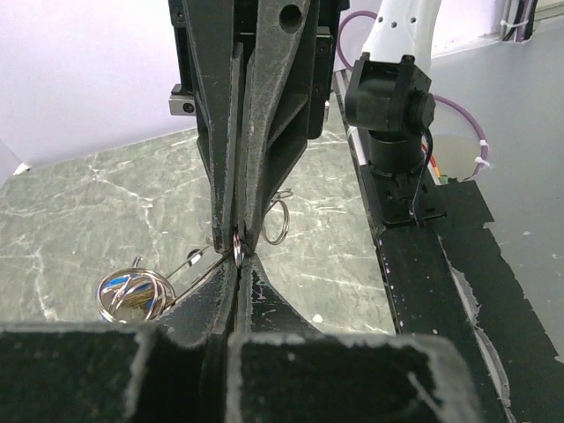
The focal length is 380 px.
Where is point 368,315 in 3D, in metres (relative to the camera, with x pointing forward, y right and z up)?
(0.386, 0.086, -0.105)

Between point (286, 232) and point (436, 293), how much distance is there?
18.1 cm

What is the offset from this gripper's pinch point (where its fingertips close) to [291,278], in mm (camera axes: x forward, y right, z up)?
(288, 25, -59)

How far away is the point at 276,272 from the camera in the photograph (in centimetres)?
44.7

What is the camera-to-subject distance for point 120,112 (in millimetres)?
749

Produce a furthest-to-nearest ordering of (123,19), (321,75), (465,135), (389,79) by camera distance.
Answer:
(123,19) > (465,135) > (389,79) > (321,75)

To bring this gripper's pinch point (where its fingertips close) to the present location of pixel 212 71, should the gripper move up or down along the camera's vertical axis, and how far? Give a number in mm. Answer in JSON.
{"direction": "up", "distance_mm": 67}

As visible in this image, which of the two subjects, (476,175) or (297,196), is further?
(297,196)

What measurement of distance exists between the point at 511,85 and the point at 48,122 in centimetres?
83.7

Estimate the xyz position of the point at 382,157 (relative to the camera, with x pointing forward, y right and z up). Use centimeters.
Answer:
(46.9, 12.0, 6.6)

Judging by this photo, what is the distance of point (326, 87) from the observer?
174mm

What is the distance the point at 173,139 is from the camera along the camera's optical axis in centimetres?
70.9

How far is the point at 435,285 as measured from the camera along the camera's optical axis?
388mm

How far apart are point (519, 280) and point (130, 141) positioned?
2.410 feet

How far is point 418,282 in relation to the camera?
0.395 metres

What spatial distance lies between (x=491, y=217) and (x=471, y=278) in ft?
0.275

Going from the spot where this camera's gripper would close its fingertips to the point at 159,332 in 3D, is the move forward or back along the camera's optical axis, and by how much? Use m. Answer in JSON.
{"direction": "back", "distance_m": 0.111}

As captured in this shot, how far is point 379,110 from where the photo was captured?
0.398m

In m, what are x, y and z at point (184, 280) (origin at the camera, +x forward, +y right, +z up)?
(0.472, -0.123, -0.087)

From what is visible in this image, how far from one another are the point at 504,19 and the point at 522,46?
0.060 metres

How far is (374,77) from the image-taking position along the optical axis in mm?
398

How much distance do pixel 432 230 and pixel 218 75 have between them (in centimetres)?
35.9

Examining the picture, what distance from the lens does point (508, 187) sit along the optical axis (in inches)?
17.54

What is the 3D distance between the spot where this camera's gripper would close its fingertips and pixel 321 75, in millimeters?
88

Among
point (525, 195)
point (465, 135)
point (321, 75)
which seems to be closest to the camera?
point (321, 75)

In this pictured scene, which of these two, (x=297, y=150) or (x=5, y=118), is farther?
(x=5, y=118)

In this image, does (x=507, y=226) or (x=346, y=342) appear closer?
(x=346, y=342)
